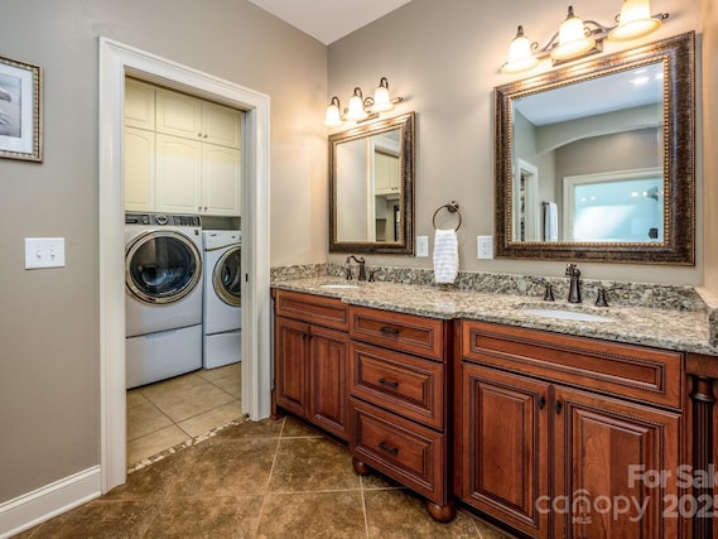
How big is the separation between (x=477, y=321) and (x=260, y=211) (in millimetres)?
1468

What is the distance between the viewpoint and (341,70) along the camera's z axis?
8.35ft

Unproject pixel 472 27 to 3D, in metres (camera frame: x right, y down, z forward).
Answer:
(0.60, -1.28, 1.88)

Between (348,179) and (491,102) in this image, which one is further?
(348,179)

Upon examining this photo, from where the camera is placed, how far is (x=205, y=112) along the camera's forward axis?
3119 mm

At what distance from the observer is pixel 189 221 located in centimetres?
301

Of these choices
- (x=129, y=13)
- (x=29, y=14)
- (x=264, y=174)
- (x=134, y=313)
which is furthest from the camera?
(x=134, y=313)

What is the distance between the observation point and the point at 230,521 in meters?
1.42

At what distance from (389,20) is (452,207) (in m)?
1.30

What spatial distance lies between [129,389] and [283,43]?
2.72m

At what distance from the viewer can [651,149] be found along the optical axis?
144 centimetres

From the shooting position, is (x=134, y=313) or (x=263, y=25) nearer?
(x=263, y=25)

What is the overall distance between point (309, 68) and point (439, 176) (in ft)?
4.23

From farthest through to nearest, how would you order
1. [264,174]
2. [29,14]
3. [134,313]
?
1. [134,313]
2. [264,174]
3. [29,14]

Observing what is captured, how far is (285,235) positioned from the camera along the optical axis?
2.39 m

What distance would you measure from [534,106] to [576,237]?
26.1 inches

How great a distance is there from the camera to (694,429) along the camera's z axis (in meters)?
0.96

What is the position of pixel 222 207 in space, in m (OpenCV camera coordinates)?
(-1.27, -0.58, 3.30)

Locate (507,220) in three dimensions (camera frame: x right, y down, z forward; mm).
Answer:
(744, -247, 1789)

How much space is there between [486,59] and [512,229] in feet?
2.92

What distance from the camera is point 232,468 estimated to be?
1765 millimetres

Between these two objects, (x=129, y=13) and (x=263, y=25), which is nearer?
(x=129, y=13)

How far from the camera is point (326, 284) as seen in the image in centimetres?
223
